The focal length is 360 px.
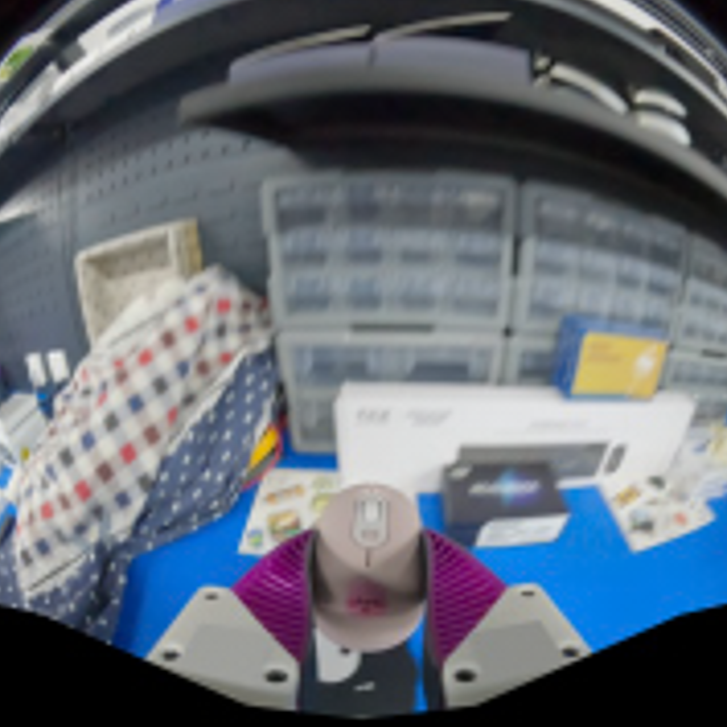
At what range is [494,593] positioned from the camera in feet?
0.277

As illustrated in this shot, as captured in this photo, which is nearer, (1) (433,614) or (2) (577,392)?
(1) (433,614)

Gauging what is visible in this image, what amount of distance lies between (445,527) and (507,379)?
20.3 centimetres

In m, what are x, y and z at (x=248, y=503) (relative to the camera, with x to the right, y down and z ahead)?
(-0.155, 0.184, 0.438)

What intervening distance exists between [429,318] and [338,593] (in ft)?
1.167

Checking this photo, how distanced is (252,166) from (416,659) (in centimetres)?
69.1

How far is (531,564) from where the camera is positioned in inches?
12.94

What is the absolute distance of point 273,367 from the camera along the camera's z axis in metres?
0.478

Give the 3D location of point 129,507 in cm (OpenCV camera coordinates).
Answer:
(-26.9, 15.8, 32.1)

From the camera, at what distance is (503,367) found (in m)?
0.439

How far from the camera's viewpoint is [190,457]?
37.8cm

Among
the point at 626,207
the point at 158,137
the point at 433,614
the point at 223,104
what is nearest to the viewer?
the point at 433,614

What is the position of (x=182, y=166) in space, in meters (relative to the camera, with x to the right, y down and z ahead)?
(-0.316, -0.357, 0.504)

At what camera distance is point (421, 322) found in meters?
0.430

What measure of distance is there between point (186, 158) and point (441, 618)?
691 mm

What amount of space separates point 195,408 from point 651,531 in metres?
0.629

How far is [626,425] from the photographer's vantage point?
38.3 centimetres

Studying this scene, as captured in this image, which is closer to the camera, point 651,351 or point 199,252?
point 651,351

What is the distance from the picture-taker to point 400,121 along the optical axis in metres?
0.373

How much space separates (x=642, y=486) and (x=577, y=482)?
0.438 feet

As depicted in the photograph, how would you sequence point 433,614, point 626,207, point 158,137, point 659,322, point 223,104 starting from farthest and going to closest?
point 158,137, point 659,322, point 626,207, point 223,104, point 433,614

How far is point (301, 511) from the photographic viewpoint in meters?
0.427

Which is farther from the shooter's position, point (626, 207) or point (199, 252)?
point (199, 252)
